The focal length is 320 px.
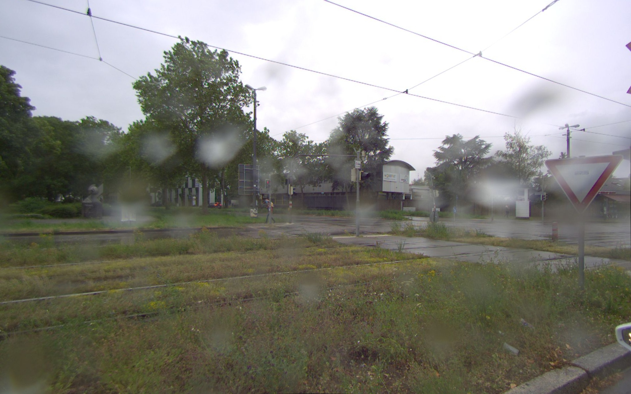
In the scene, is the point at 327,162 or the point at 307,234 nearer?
the point at 307,234

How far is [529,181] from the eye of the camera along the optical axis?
473 centimetres

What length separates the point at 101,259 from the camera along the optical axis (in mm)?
7490

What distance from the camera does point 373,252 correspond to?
878 centimetres

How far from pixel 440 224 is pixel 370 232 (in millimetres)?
3271

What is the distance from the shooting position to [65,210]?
29.3 metres

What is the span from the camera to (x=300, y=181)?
62914mm

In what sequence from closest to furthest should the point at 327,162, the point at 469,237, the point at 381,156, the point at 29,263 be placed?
the point at 29,263 → the point at 469,237 → the point at 327,162 → the point at 381,156

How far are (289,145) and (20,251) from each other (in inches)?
1955

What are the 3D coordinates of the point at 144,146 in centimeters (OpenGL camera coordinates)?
(-1719, 505, -3214)

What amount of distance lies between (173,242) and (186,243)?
413mm

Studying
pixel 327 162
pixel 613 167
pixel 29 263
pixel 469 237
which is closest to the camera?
pixel 613 167

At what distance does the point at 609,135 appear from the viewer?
25.9 ft

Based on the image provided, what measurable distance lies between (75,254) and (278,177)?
5980 centimetres

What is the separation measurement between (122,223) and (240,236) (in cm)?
826

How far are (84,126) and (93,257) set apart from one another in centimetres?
7065

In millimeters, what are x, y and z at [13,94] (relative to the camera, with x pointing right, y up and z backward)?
(-20397, 6777, -21685)

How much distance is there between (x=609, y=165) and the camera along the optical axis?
4144mm

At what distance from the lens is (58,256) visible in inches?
310

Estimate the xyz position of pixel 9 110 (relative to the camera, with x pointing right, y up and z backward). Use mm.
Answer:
(-21900, 6041, -22945)

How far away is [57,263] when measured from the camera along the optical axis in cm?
710

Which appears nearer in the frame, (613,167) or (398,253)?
(613,167)

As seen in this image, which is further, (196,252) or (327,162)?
(327,162)
